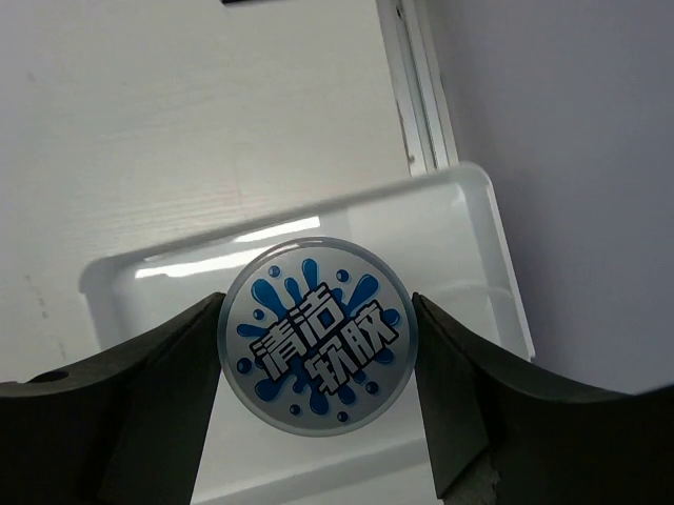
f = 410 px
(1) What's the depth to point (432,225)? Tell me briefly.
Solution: From the lens, point (432,225) is about 30.7 centimetres away.
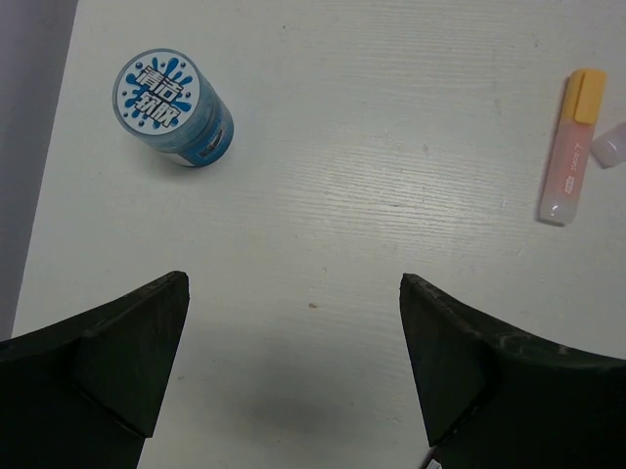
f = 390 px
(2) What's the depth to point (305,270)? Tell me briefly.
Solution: From the lens, point (305,270) is about 30.3 centimetres away.
